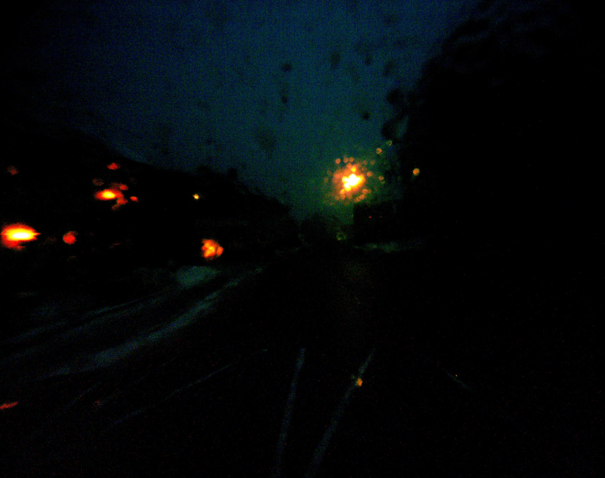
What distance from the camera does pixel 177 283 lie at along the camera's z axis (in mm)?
8394

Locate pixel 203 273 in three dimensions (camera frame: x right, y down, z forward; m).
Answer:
(-4.38, 1.40, 9.30)

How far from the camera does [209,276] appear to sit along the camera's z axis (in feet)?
29.6

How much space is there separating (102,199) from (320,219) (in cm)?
5831

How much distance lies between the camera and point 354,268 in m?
11.5

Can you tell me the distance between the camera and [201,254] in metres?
15.6

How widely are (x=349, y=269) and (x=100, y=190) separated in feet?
50.8

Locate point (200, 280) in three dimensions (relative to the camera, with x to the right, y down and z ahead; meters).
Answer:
(-4.24, 1.59, 8.71)

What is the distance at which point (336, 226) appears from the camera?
73.7 metres

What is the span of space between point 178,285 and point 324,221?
6113cm

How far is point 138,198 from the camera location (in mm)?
13152

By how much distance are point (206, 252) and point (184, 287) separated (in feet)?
31.8

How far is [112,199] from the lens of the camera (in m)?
13.4

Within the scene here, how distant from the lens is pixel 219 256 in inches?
684

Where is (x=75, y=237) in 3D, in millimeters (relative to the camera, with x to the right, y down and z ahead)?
(-11922, -175, 11115)

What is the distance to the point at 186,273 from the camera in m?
9.73
